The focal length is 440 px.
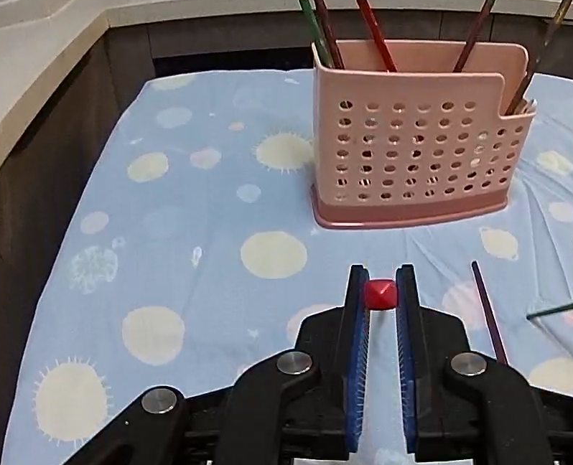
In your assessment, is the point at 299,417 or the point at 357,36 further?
the point at 357,36

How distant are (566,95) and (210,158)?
51.2 cm

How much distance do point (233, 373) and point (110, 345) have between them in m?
0.10

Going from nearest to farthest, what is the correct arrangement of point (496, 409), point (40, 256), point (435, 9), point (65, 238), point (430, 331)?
point (496, 409), point (430, 331), point (65, 238), point (40, 256), point (435, 9)

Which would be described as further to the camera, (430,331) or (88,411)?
(88,411)

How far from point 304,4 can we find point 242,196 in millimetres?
185

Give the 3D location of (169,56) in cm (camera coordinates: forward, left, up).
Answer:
(82.1, 24.9, 34.0)

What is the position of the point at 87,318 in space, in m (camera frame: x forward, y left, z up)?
(0.324, 0.160, -0.072)

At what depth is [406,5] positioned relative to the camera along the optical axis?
74.9cm

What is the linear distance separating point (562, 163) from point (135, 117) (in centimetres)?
52.4

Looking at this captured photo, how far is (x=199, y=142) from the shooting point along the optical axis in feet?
1.58

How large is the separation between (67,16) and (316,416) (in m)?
0.90

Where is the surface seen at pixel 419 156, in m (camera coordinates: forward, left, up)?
(0.331, -0.104, 0.059)

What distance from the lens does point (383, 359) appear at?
0.29 metres

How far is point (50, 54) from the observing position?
1.889 feet

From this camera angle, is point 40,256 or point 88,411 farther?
point 40,256

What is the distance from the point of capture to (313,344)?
91 millimetres

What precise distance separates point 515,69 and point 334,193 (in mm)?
196

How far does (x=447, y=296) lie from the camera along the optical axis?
323 mm

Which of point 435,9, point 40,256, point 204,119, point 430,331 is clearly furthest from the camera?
point 435,9

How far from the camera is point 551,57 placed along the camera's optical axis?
2.753 ft

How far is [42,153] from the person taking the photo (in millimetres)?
562

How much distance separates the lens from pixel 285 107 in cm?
52.0
